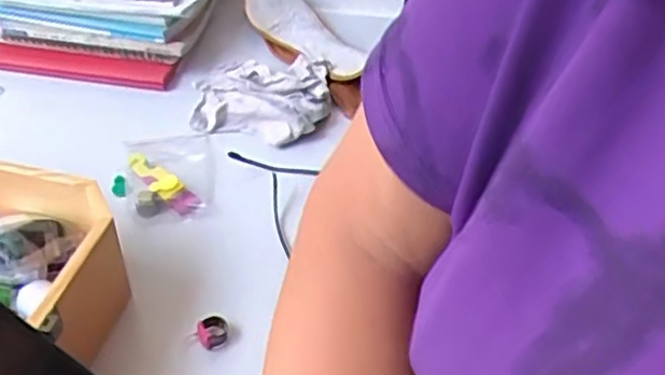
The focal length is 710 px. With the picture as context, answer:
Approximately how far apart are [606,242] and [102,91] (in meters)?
0.669

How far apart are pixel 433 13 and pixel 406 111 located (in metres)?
0.038

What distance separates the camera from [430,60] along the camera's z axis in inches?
10.15

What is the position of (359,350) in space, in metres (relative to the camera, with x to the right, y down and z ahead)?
(0.011, 0.066, 0.288)

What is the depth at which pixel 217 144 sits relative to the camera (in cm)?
70.5

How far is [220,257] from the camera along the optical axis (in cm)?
60.4

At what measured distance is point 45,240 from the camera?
51.3 cm

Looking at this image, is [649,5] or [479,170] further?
[479,170]

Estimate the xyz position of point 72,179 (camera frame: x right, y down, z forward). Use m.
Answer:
(-0.190, -0.006, 0.516)

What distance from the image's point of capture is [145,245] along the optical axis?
58.1 cm

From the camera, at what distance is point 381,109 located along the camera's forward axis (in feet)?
0.924

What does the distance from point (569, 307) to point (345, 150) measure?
143 millimetres

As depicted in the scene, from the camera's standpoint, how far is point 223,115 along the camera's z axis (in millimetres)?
714

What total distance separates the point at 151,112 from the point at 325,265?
0.532 metres

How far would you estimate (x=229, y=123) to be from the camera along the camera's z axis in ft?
2.335

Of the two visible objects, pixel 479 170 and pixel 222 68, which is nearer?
pixel 479 170

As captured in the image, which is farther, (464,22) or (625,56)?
(464,22)

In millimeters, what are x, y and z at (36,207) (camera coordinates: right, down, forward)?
(-227, 15, 541)

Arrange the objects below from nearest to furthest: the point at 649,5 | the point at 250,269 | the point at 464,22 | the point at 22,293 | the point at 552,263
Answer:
the point at 649,5 < the point at 552,263 < the point at 464,22 < the point at 22,293 < the point at 250,269

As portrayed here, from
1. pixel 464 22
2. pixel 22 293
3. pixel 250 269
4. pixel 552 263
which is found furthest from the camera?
pixel 250 269

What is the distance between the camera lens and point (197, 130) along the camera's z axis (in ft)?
2.314

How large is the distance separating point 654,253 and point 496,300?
54 millimetres

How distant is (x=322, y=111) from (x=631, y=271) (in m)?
0.554
